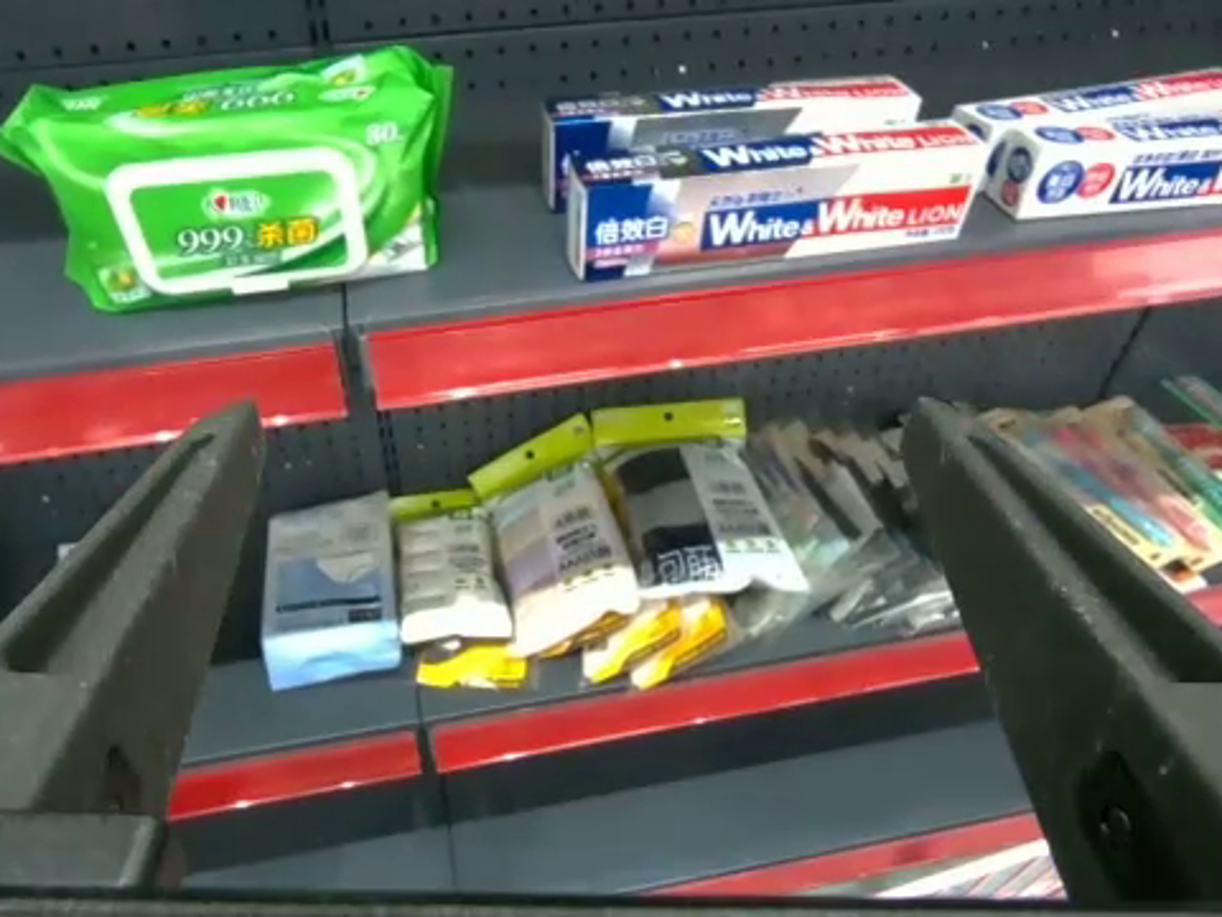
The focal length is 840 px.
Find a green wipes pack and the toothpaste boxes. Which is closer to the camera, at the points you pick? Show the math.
Green wipes pack: at (225, 177), depth ≈ 38.5 cm
Toothpaste boxes: at (772, 207), depth ≈ 42.9 cm
Depths: 38.5 < 42.9
Answer: green wipes pack
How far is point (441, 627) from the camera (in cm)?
71.9
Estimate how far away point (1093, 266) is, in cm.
46.4
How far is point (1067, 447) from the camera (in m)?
0.84
